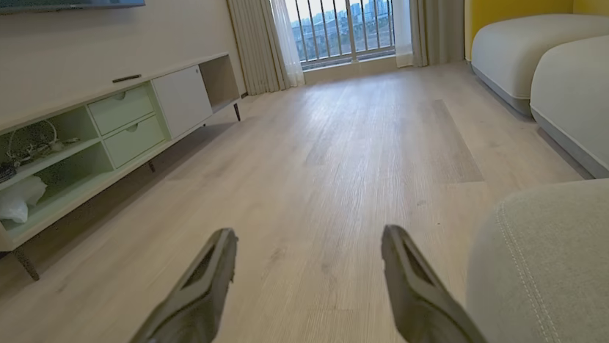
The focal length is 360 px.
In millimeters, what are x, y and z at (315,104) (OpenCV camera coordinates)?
(85, -520, 2855)

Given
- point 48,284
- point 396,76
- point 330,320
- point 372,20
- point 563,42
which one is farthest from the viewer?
point 372,20

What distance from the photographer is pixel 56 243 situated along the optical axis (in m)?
1.47

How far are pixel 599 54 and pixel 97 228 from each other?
1.93m

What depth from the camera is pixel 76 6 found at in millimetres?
1791

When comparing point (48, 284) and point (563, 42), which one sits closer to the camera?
point (48, 284)

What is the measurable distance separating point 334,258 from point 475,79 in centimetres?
212.3

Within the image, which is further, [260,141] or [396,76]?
[396,76]

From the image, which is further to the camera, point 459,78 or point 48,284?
point 459,78

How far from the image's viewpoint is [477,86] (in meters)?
2.37

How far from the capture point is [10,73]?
1505 millimetres

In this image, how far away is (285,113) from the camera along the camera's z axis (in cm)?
280.9

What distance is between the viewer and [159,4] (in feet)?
8.49

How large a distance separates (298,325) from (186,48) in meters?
2.58

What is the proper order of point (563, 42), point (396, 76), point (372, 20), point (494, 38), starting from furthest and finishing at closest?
point (372, 20) → point (396, 76) → point (494, 38) → point (563, 42)

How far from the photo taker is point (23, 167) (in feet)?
4.02

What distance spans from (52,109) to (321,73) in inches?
111.66

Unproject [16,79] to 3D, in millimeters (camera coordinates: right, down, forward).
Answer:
(-1227, -391, 1526)

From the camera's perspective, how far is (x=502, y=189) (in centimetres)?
116.2

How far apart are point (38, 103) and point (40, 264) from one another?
0.74 m

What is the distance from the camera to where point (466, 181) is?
1249 millimetres

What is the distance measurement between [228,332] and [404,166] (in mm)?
948

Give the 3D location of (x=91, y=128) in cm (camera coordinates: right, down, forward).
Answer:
(-85.8, -17.4, 145.8)
